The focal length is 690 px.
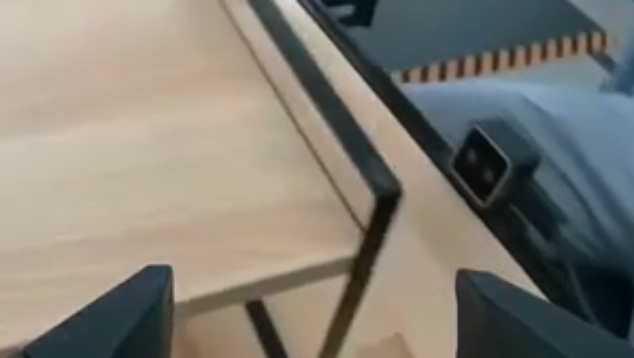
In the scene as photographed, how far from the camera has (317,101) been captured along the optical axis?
0.864ft

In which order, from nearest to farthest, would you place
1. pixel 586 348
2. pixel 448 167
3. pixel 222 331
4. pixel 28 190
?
pixel 586 348, pixel 28 190, pixel 222 331, pixel 448 167

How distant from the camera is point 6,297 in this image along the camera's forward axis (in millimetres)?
213

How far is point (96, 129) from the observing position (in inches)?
10.60

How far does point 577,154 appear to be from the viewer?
1.945 feet

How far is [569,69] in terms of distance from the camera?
5.704 feet

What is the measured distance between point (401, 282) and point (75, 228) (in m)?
0.244

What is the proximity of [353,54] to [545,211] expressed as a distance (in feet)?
0.708

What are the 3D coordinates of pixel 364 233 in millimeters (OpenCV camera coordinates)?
(16, 19, 249)

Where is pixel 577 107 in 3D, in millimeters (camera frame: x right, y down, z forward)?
(226, -62, 622)

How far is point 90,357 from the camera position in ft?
0.233

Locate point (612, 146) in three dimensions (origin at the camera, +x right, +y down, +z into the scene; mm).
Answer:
(242, -27, 588)

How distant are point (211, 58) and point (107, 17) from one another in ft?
0.181

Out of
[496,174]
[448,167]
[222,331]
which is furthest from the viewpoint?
[448,167]

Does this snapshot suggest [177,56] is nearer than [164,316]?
No

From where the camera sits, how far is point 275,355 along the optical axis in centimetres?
37.8

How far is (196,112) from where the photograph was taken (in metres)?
0.287

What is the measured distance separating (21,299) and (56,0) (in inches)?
6.55

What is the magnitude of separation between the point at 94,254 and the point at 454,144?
341 millimetres

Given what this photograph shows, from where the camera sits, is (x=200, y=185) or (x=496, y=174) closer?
(x=200, y=185)

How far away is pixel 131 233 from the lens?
0.782ft

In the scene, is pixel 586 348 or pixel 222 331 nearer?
pixel 586 348

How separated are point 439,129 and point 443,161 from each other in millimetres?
37
